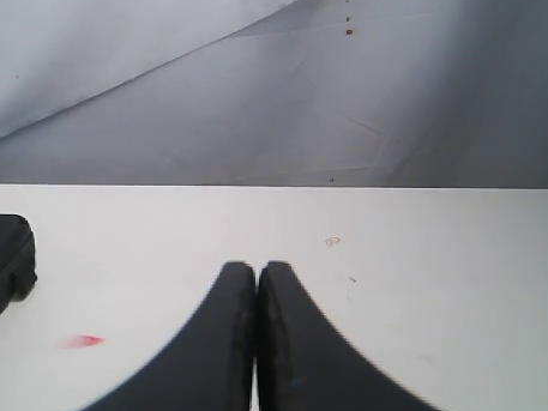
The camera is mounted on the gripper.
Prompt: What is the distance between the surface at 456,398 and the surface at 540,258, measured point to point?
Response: 22.4 cm.

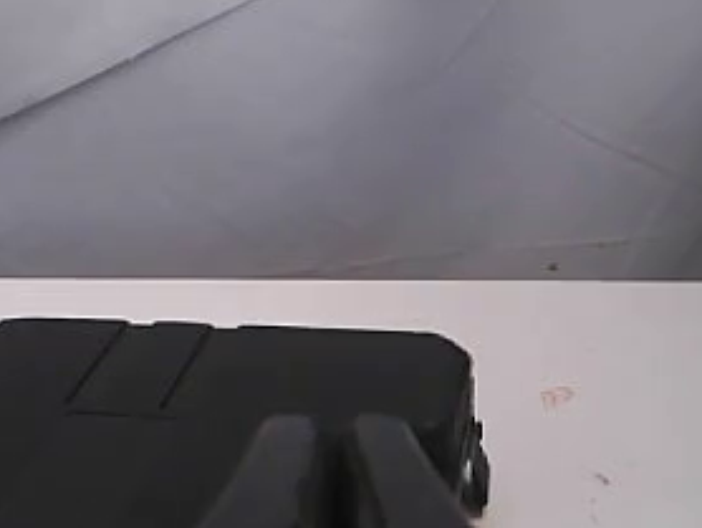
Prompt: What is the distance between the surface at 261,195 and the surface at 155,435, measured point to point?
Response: 57.7 cm.

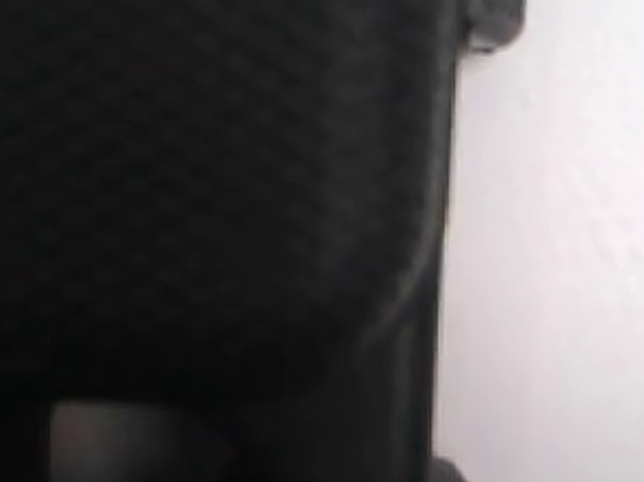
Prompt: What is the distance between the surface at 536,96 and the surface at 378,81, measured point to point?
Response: 5.5 cm.

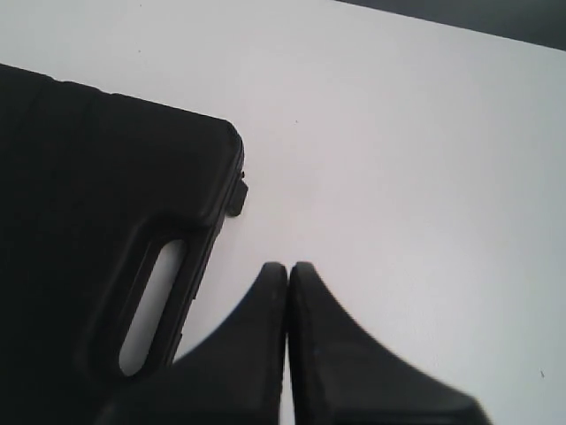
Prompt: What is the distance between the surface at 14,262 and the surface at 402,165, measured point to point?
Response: 29.9 cm.

